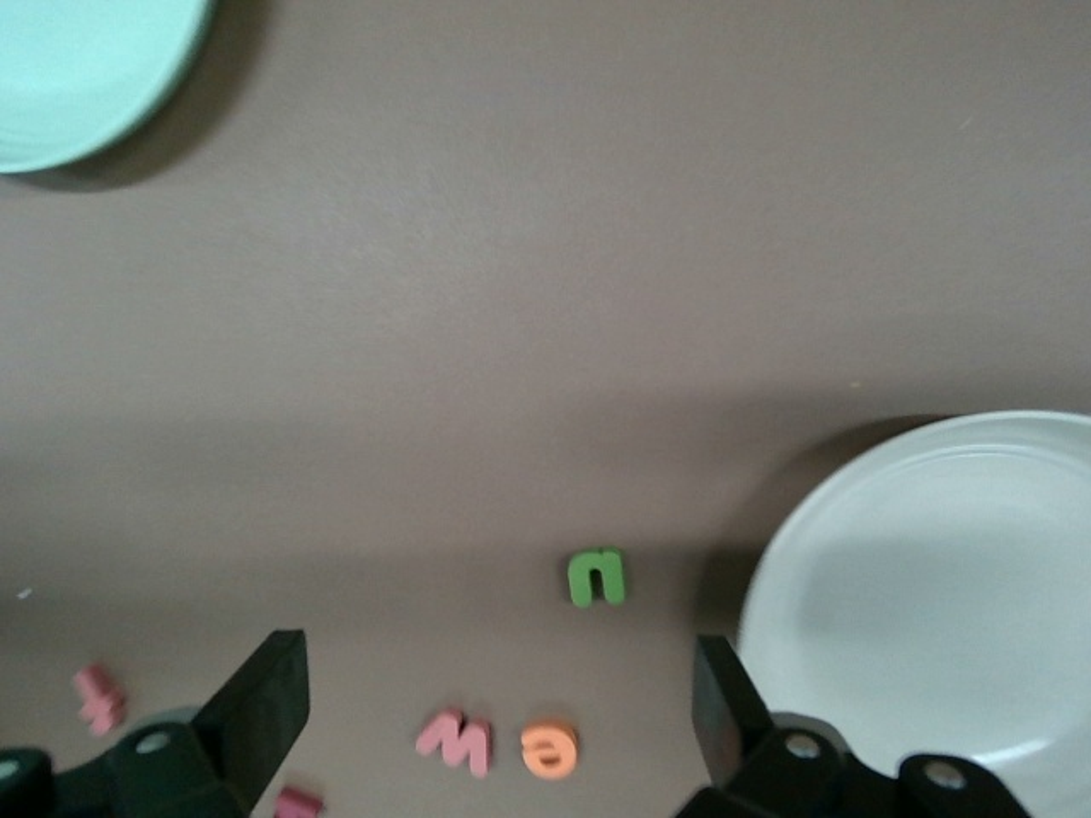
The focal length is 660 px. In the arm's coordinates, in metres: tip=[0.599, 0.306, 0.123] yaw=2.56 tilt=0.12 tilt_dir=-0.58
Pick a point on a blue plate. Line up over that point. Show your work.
Blue plate: at (89, 67)
Spot straight below the gripper: (558, 512)
Gap right in the image ≈ -0.199 m
Gap up in the image ≈ 0.196 m
Image right, in the arm's axes = (cos(yaw), sin(yaw)) = (cos(2.56), sin(2.56)) = (-0.836, 0.549)
Image up, in the arm's axes = (-sin(yaw), cos(yaw)) = (-0.549, -0.836)
Move = gap right × image right + gap up × image up = -0.199 × (-0.836, 0.549) + 0.196 × (-0.549, -0.836) = (0.059, -0.273) m
Target = tip + move = (0.599, 0.306) + (0.059, -0.273) = (0.658, 0.033) m
Length of the move = √(0.059² + (-0.273)²) = 0.279 m
Lined up to begin with (within 0.02 m)? 0.279 ≥ 0.02, so no
